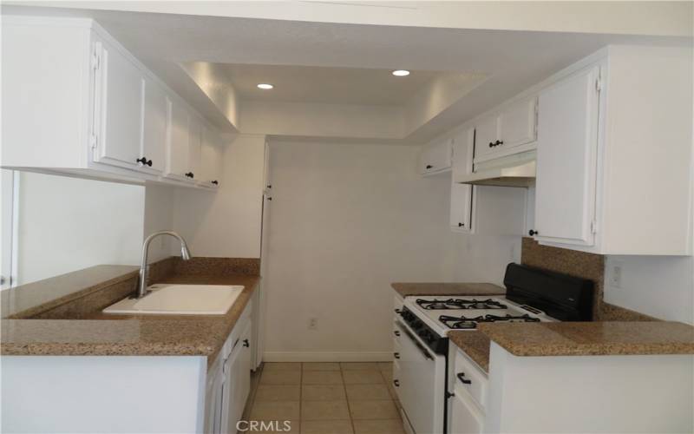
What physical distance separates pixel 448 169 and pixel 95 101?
2.54 m

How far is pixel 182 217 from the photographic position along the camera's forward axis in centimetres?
349

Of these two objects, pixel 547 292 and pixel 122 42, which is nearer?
pixel 122 42

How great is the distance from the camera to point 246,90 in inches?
134

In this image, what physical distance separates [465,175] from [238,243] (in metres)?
1.95

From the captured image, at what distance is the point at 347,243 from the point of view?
4.19m

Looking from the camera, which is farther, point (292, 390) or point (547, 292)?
point (292, 390)

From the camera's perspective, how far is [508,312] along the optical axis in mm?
2605

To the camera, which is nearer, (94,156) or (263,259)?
(94,156)

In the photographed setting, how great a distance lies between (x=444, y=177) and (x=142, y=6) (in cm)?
329

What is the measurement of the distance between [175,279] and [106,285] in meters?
0.97

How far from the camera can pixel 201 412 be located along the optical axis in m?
1.36

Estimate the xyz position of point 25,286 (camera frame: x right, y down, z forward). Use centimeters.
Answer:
(-152, 33, 196)

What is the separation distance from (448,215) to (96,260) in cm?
312

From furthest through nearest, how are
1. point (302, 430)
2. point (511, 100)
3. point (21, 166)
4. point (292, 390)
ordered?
point (292, 390)
point (302, 430)
point (511, 100)
point (21, 166)

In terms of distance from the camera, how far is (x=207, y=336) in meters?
1.35

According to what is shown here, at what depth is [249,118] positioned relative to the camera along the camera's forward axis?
3.64m

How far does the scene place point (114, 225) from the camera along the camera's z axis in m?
2.59

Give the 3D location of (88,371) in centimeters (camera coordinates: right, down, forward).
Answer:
(-80, 48, 128)

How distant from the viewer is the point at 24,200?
7.69 feet

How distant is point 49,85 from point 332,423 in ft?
8.69

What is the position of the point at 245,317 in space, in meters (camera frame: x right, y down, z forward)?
(-0.67, 0.66, 2.73)

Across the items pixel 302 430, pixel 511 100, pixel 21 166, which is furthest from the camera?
pixel 302 430
